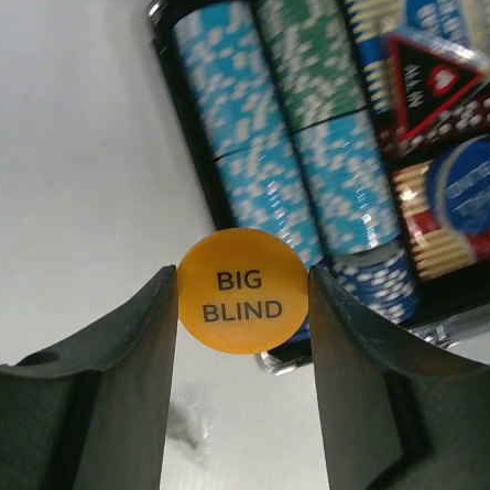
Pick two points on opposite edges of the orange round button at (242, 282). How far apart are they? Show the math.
Actual span: about 4.5 cm
Endpoints: (242, 228), (242, 354)
Apparent span = 354 - 228 = 126 px
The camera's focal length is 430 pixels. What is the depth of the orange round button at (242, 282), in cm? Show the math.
Depth = focal length * actual span / apparent span = 430 * 4.5 / 126 = 15.4 cm
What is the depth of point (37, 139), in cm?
24.6
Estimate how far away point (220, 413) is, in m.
0.273
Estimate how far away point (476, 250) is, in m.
0.241
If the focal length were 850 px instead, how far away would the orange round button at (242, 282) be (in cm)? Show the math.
Depth = focal length * actual span / apparent span = 850 * 4.5 / 126 = 30.4 cm
